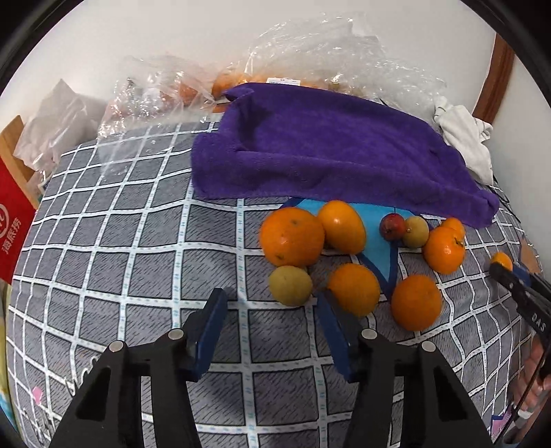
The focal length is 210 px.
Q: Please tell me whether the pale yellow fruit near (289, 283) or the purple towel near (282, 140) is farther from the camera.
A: purple towel
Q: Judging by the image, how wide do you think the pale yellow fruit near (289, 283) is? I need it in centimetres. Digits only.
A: 2.5
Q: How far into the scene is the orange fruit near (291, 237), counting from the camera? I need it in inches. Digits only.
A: 4.9
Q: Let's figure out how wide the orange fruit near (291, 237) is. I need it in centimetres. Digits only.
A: 4.1
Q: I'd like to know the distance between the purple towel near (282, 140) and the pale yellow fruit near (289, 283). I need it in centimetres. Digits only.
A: 16.7
